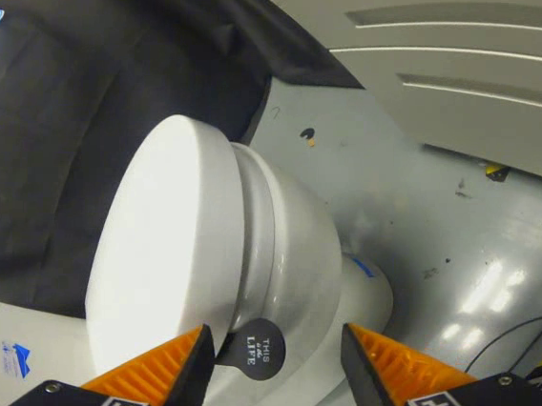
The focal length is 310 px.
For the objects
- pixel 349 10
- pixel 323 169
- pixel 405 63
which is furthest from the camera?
pixel 323 169

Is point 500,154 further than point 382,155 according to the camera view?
No

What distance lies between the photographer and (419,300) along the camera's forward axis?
0.413 meters

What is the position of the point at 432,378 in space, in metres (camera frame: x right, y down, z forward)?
(0.055, 0.070, 0.080)

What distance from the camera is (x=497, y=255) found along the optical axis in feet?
1.147

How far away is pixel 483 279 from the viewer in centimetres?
35.3

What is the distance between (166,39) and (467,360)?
1.231 m

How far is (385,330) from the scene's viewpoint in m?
0.431

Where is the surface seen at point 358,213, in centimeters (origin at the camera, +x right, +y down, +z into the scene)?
(16.1, 2.3, 56.2)

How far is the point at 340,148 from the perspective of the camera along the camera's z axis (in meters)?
0.649

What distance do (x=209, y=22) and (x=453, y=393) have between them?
1197 millimetres

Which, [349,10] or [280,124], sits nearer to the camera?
[349,10]

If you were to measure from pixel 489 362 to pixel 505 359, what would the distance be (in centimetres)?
2.3

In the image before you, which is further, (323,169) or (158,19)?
(158,19)

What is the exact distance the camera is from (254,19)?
34.23 inches

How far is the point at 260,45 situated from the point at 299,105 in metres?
0.325

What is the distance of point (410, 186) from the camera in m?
0.500

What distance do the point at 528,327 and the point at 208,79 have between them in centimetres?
115.7

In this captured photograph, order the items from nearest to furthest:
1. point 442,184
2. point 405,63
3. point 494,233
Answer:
point 405,63
point 494,233
point 442,184

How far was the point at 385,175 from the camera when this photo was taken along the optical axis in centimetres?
54.6

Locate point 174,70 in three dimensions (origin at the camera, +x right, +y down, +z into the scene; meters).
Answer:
(-0.332, -0.516, 0.936)

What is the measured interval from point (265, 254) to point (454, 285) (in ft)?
1.113

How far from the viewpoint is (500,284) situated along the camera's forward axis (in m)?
0.331
